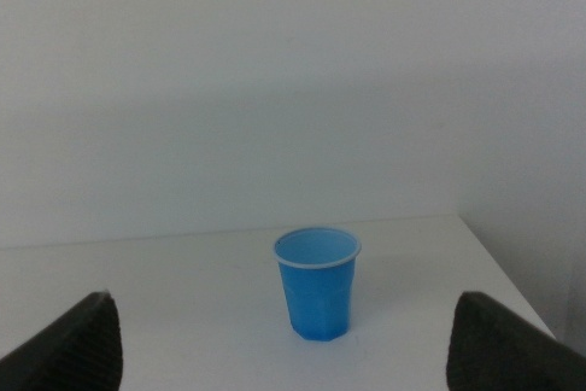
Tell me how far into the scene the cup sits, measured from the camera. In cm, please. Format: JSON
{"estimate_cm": 41.0}
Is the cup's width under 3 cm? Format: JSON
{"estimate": false}
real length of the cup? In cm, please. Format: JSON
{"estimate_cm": 9.2}
